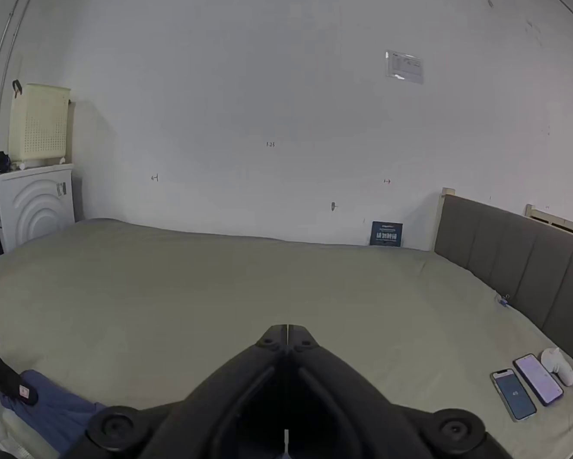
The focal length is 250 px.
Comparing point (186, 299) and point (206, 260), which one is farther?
point (206, 260)

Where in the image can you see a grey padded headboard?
[549, 271]

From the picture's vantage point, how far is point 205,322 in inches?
21.81

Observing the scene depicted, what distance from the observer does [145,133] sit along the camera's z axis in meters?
1.16

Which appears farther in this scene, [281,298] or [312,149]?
[312,149]

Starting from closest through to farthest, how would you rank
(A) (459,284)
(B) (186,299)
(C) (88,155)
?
(B) (186,299) → (A) (459,284) → (C) (88,155)

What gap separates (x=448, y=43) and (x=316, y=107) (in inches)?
36.64

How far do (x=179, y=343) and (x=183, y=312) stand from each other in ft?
0.39

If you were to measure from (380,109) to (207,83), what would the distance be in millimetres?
901

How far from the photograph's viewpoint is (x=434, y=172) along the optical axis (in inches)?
45.24

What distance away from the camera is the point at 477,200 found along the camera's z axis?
3.824ft

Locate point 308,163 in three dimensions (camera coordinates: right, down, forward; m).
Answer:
(0.107, -0.326, 1.178)

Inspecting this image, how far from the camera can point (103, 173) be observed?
48.27 inches

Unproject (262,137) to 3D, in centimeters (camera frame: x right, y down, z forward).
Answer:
(-12.2, -45.1, 115.3)

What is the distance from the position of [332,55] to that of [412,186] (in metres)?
0.80

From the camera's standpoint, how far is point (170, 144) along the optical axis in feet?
3.85

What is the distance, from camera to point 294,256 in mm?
1026

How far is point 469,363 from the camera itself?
401mm
